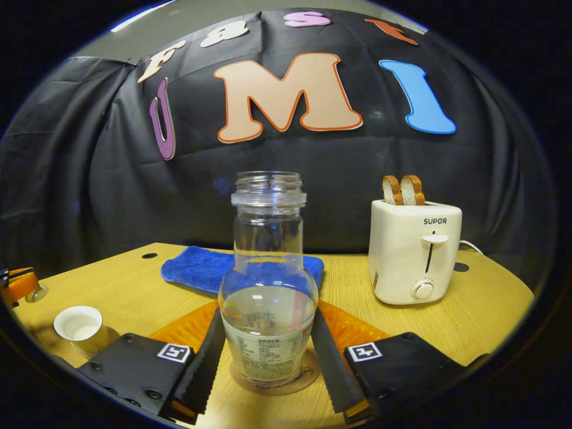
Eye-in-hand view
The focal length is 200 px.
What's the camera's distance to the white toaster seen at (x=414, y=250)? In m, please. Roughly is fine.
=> It's 0.20 metres away.
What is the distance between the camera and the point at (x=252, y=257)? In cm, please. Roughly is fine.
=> The point at (x=252, y=257) sits about 10 centimetres away.
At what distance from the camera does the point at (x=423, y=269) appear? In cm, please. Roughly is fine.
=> Approximately 20 centimetres.
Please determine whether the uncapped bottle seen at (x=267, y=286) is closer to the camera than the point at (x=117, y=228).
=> yep
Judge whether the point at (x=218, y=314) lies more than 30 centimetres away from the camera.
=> nope
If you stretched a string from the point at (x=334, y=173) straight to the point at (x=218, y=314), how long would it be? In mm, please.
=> approx 399 millimetres
